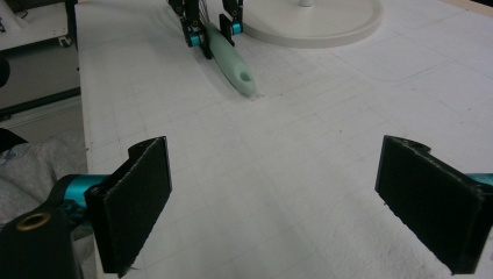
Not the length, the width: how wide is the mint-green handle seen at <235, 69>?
2.3 centimetres
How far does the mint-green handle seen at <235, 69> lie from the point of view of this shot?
25.1 centimetres
